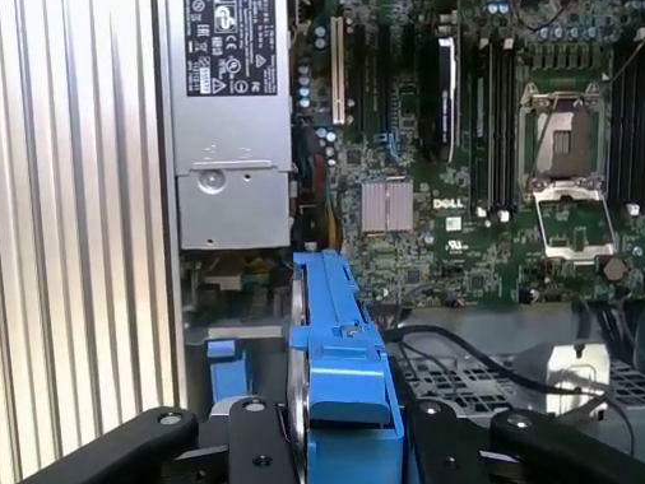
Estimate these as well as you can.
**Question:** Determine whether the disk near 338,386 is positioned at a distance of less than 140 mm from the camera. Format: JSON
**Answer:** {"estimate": true}

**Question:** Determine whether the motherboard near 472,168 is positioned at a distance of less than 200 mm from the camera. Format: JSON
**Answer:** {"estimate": false}

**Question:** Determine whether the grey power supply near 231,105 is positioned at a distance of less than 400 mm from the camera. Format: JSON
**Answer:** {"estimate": true}

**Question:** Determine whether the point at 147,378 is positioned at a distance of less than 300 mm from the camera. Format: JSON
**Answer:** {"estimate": false}

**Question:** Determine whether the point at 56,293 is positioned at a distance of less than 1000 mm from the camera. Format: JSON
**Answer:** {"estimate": true}

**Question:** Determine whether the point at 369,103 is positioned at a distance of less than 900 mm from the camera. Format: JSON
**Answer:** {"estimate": true}

